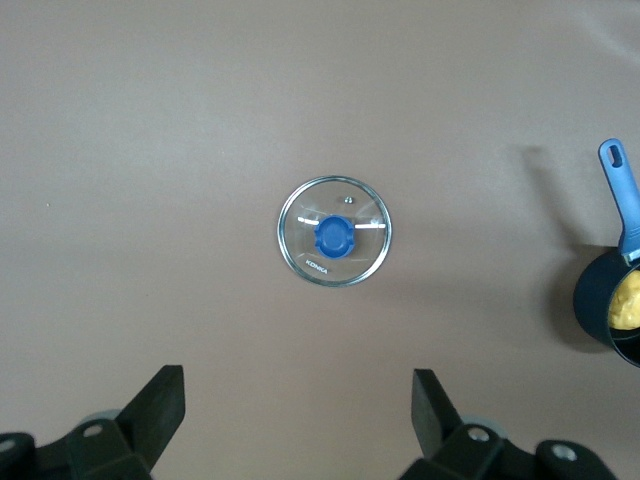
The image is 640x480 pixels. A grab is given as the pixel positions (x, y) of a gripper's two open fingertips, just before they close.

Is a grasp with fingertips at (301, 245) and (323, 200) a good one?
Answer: No

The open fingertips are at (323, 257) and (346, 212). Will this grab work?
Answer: Yes

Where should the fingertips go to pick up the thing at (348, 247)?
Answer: [[308, 237], [359, 232]]

